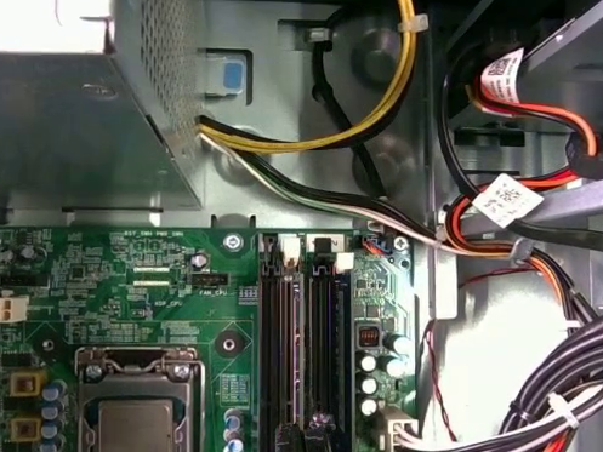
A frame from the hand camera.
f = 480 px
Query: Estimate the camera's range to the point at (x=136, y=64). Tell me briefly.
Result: The depth of the point at (x=136, y=64) is 8.0 cm.
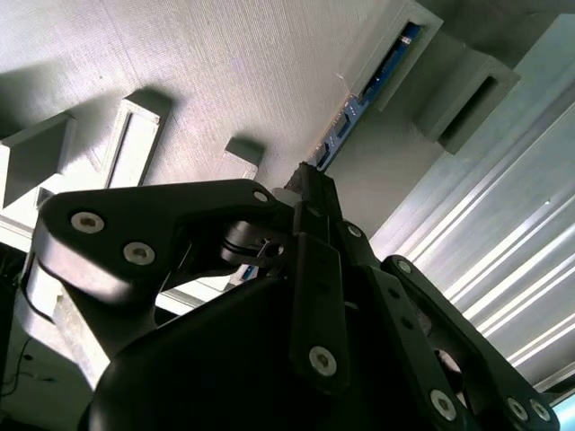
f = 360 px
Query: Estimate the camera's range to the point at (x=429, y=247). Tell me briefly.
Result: The depth of the point at (x=429, y=247) is 20.3 cm.
